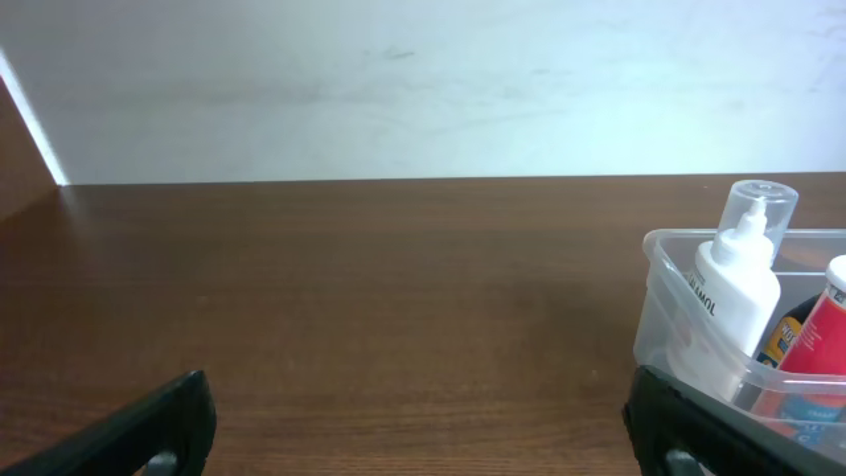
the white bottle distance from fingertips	23.7 cm
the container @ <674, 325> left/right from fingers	right by 16.4 cm
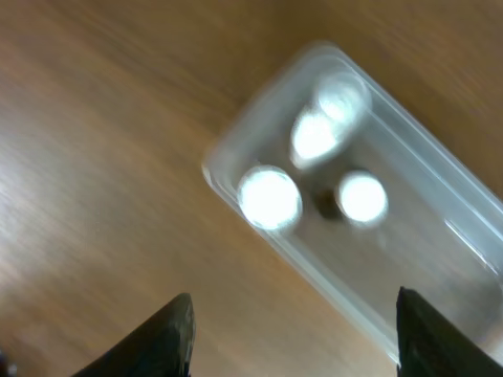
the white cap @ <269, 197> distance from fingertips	10.8 cm
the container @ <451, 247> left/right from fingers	right by 16.7 cm
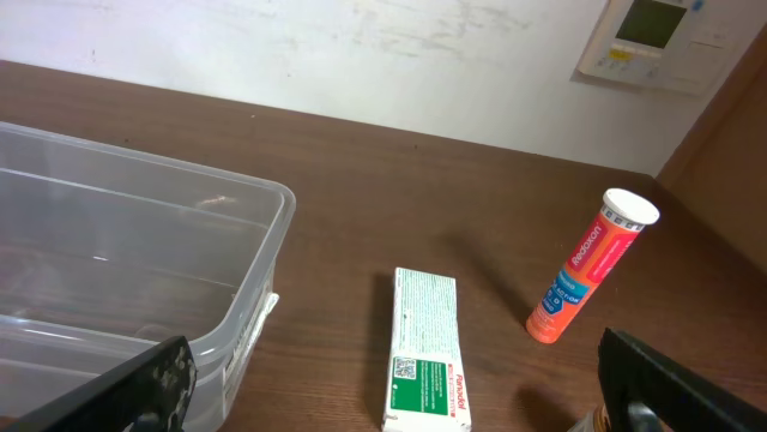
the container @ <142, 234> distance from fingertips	24.7 cm
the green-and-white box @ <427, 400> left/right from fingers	right by 2.7 cm
